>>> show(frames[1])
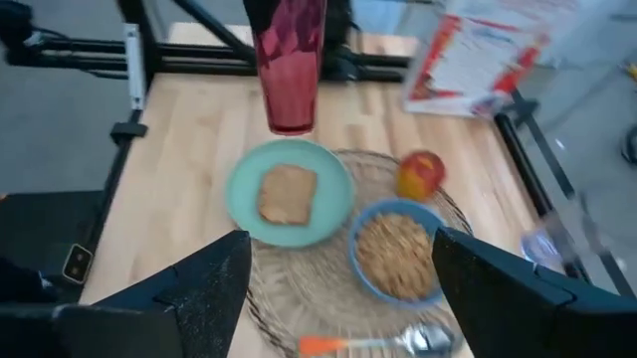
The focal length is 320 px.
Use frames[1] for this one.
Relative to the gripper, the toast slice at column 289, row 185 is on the left.
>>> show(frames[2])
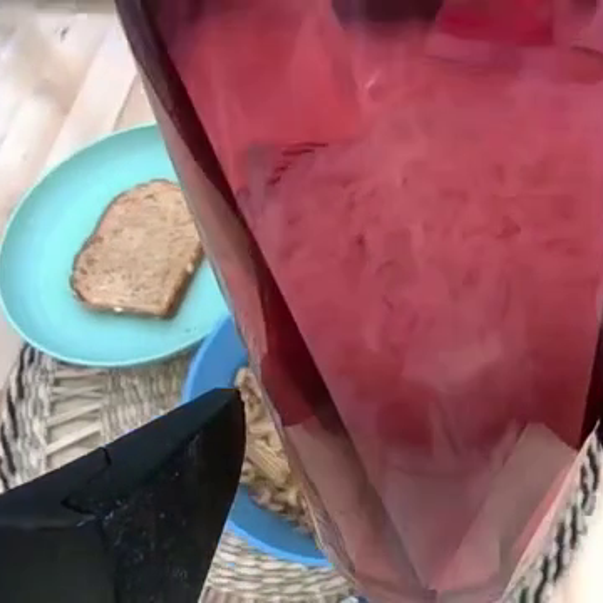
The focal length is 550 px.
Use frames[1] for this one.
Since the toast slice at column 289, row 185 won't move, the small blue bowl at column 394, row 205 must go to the left in the image to meet it.
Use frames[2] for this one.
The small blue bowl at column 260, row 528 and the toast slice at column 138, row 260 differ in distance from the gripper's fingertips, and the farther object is the toast slice.
